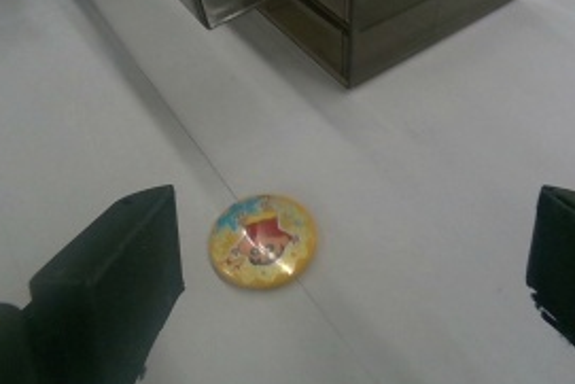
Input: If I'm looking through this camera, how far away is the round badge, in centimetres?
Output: About 18.6 centimeters.
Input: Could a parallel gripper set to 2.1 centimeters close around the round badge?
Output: No
